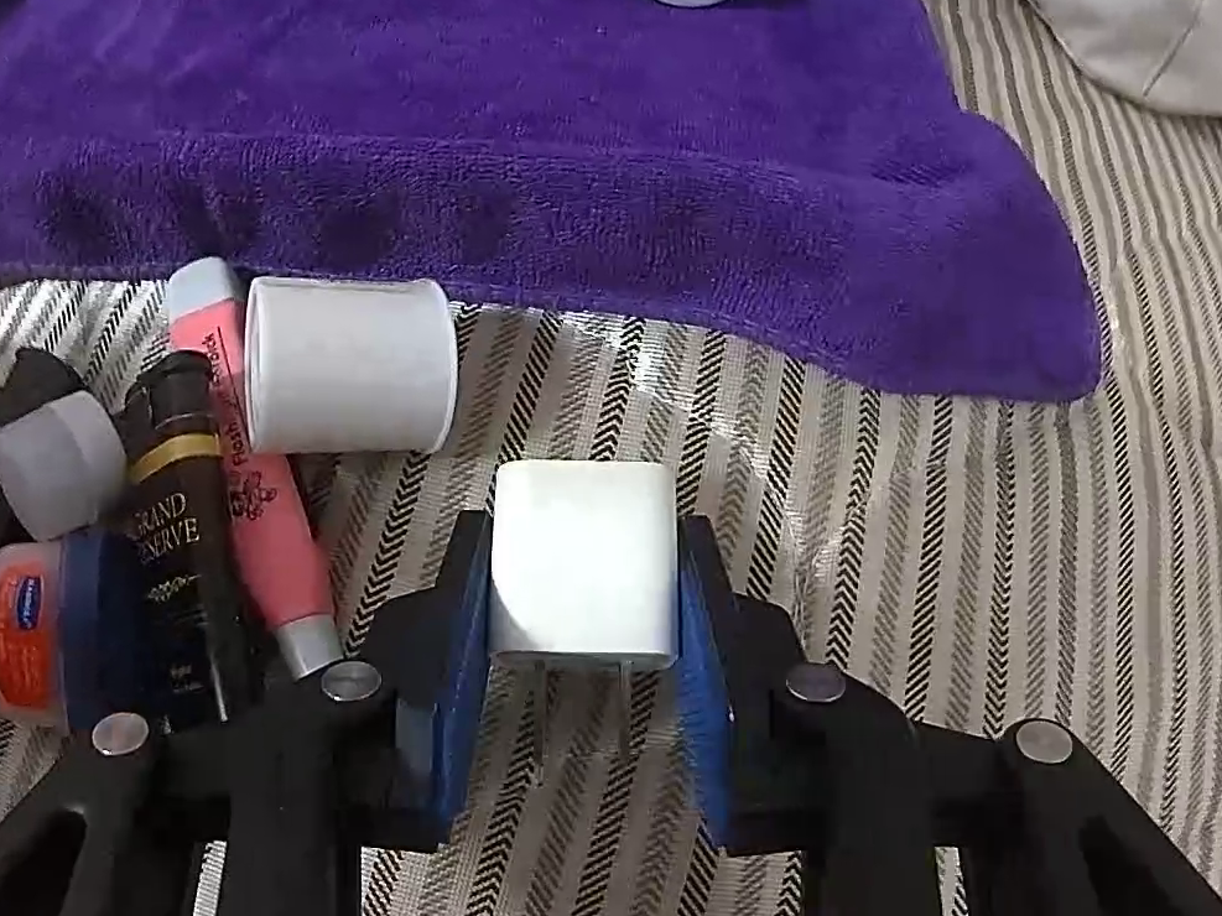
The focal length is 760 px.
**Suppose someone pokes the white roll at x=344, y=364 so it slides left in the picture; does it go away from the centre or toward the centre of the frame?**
Away from the centre

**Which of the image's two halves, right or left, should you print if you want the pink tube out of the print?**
Right

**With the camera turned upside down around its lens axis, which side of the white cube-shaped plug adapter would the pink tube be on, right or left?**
Right

